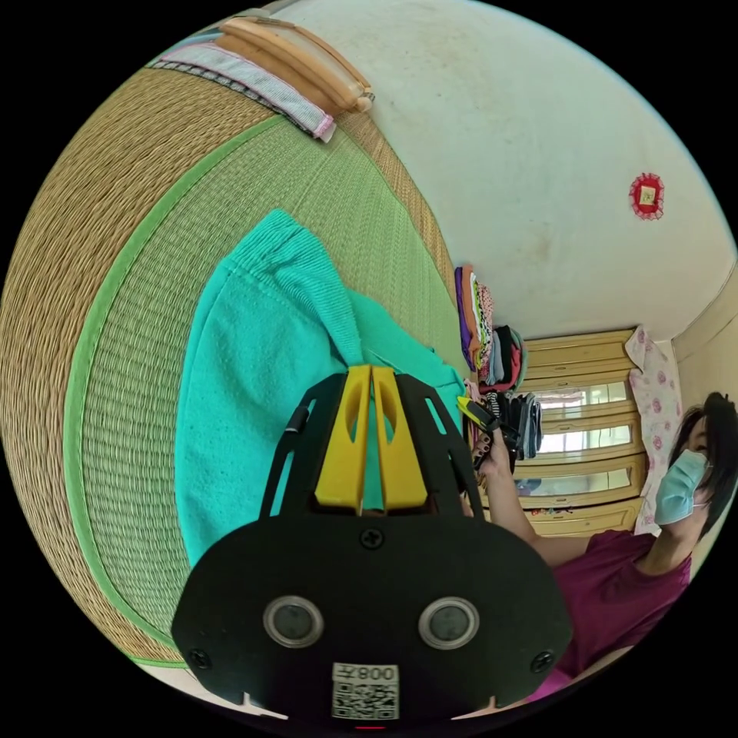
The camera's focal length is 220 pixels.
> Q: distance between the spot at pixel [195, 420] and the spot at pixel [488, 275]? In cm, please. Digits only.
147.2
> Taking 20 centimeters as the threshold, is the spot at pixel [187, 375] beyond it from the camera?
no
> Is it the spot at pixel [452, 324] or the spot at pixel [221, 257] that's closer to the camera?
spot at pixel [221, 257]
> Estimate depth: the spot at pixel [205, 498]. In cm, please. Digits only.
9.2
